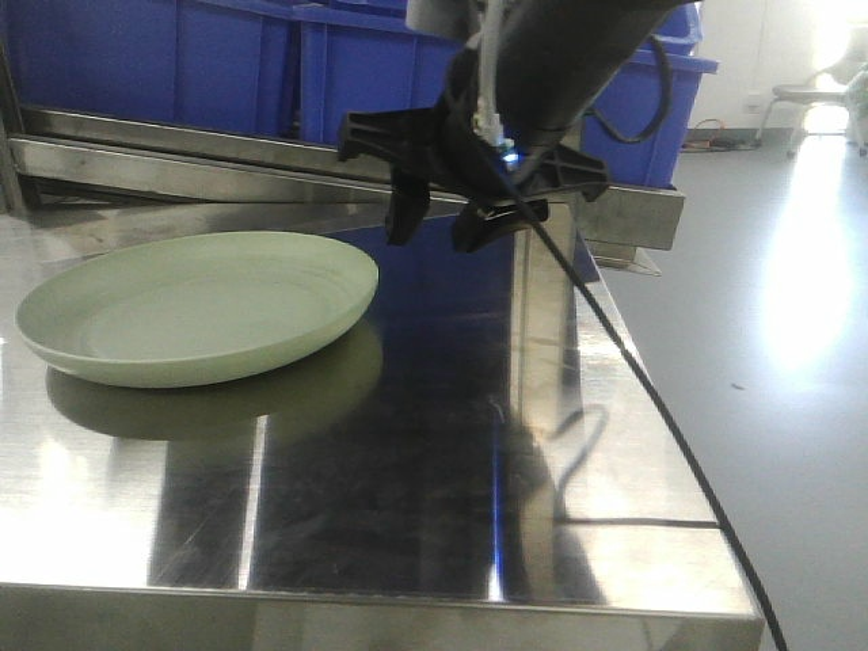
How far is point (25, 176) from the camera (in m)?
0.77
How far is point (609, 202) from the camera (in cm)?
78.2
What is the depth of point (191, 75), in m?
0.84
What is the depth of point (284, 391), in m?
0.39
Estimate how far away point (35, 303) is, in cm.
42.4
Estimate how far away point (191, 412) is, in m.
0.37
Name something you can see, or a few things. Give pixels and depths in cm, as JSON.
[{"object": "stainless steel shelf rail", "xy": [110, 153], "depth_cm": 76.6}]
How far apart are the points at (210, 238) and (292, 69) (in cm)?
41.2
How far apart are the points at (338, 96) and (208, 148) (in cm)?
16.4
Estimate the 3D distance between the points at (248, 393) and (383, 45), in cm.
52.8
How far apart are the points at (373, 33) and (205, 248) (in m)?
0.36
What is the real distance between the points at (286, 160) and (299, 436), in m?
0.48
